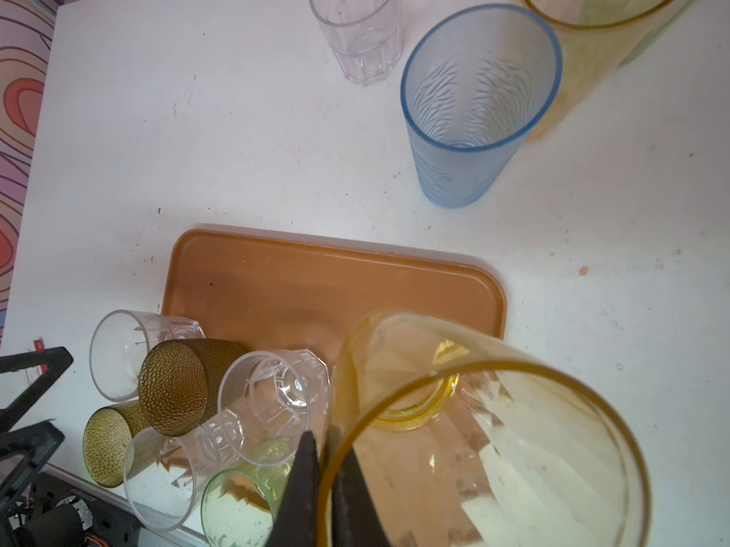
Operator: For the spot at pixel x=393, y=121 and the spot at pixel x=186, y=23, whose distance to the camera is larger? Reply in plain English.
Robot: Between the spot at pixel x=393, y=121 and the spot at pixel x=186, y=23, the one lying at greater depth is the spot at pixel x=186, y=23.
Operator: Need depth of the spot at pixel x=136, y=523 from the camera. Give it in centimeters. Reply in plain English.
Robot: Seen from the camera, the spot at pixel x=136, y=523 lies at a depth of 35.0 centimeters.
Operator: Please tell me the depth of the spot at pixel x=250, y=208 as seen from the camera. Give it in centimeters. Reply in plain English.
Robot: The camera is separated from the spot at pixel x=250, y=208 by 36.1 centimeters.
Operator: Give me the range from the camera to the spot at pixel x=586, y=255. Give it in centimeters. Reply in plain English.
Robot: The spot at pixel x=586, y=255 lies at roughly 29.6 centimeters from the camera.
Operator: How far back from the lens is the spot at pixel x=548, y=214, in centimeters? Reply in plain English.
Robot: The spot at pixel x=548, y=214 has a depth from the camera of 30.4 centimeters.
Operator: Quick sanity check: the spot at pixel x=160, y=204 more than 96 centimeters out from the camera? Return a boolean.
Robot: False
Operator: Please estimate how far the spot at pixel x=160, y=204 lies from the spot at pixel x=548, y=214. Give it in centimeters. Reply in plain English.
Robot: A string stretched from the spot at pixel x=160, y=204 to the spot at pixel x=548, y=214 would measure 45.5 centimeters.
